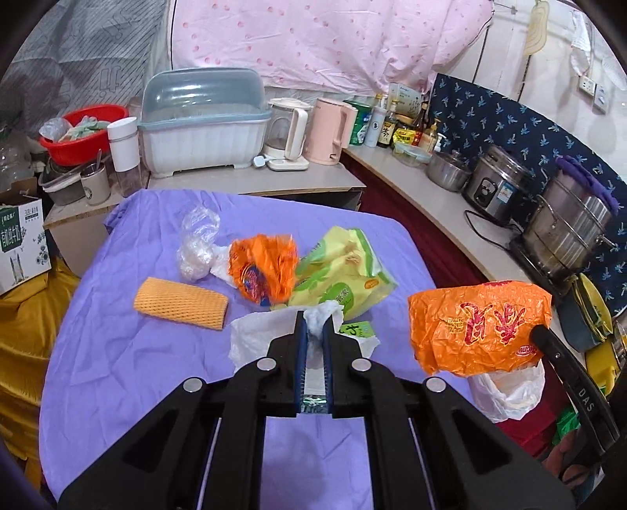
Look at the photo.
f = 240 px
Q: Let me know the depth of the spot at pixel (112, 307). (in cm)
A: 26
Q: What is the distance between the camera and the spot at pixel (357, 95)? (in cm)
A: 92
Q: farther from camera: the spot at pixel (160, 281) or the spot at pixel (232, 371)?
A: spot at pixel (160, 281)
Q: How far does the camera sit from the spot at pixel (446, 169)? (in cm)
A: 79
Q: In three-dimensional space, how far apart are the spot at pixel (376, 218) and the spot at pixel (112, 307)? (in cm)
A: 60
